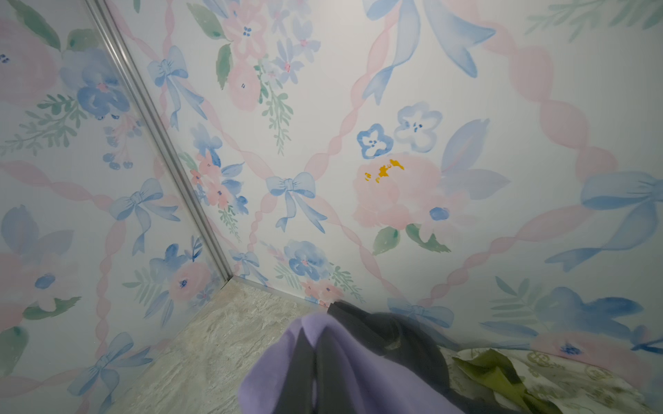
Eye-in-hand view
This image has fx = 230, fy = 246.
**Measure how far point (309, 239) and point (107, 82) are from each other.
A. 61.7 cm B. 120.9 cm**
A

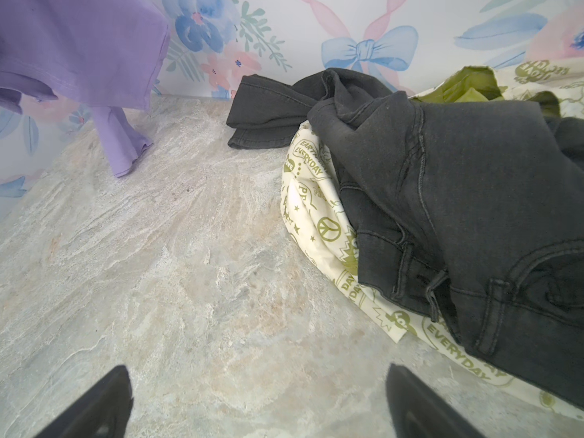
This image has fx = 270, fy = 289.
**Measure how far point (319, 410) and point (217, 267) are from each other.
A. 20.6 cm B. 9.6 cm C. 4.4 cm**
A

